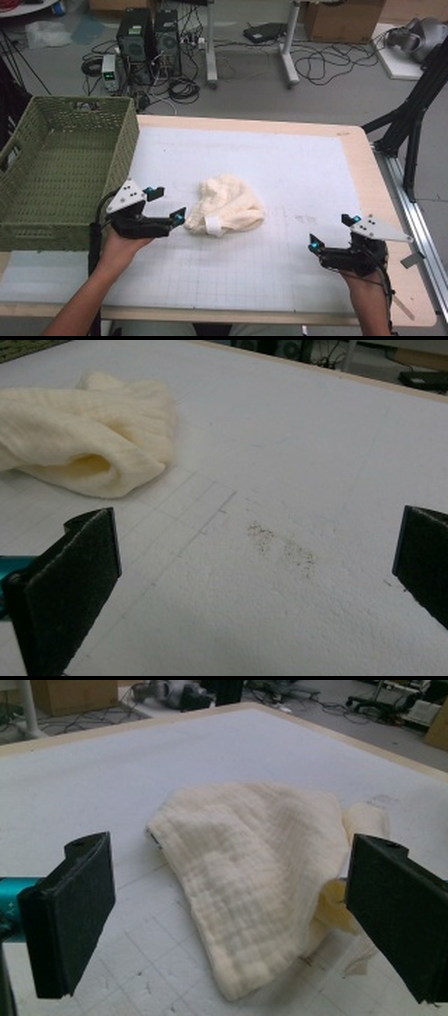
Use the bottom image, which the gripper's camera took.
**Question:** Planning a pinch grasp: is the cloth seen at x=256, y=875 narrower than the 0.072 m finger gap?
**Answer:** No

